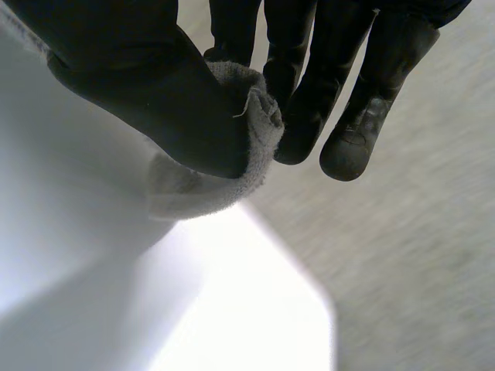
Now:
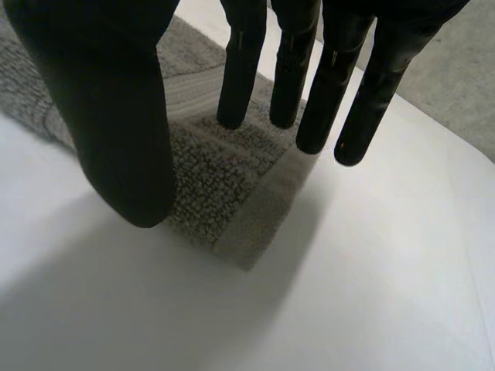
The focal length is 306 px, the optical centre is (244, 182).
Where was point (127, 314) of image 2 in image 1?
out of view
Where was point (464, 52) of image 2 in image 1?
[322, 215]
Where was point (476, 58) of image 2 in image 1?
[329, 223]
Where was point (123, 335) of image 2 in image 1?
out of view
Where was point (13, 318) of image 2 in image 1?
out of view
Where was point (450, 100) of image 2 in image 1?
[308, 250]
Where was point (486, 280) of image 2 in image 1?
out of view
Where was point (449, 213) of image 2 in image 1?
out of view
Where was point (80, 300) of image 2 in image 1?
out of view
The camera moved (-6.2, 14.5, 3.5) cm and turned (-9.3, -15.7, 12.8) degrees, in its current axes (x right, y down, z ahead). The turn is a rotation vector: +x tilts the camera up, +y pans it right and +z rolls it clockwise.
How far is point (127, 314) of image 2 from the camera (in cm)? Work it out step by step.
Same point in image 1: out of view, so can't triangulate
Estimated depth ≈ 10.2 cm
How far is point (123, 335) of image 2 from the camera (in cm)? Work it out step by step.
Same point in image 1: out of view, so can't triangulate
Estimated depth ≈ 9.8 cm
